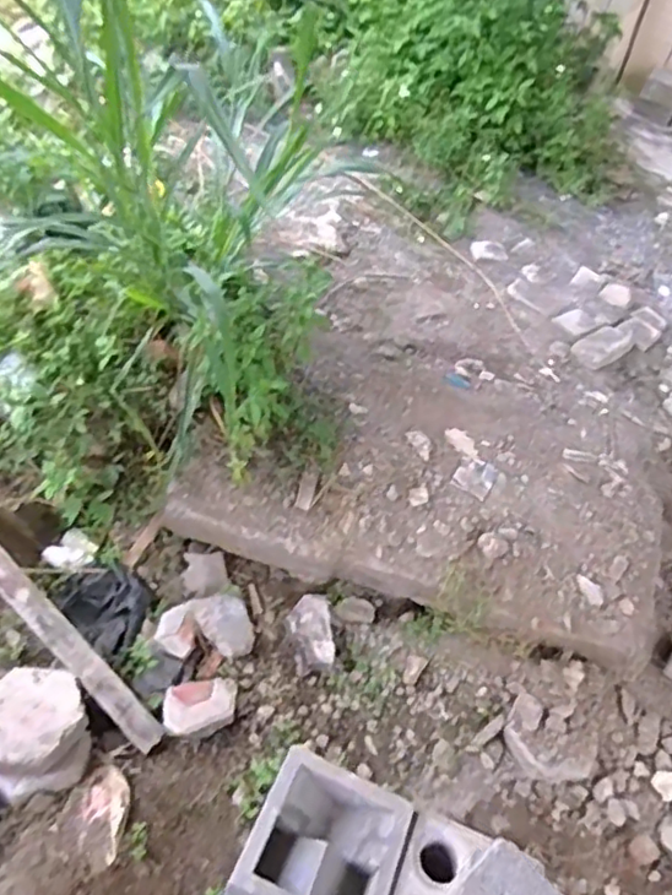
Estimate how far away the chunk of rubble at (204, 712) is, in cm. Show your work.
Edge pixels: (162, 708), (235, 708)
Physical span ≈ 16.1 cm
Apparent span = 235 - 162 = 73 px
Focal length ≈ 700 px
Depth = focal length · physical span / apparent span = 700 · 16.1 / 73 = 154.4 cm
